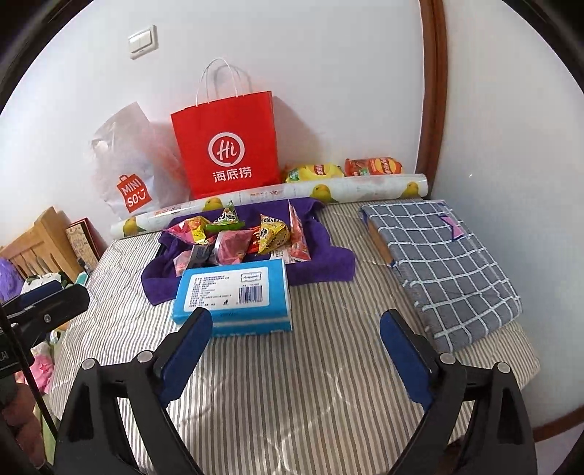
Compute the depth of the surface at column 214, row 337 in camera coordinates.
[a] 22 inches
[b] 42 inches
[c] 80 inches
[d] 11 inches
d
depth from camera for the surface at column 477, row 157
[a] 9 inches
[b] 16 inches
b
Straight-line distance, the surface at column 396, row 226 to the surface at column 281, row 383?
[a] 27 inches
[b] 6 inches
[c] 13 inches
c
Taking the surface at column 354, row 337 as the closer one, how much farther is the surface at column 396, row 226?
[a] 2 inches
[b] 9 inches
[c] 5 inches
c
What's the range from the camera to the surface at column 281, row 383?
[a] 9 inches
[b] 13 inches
a
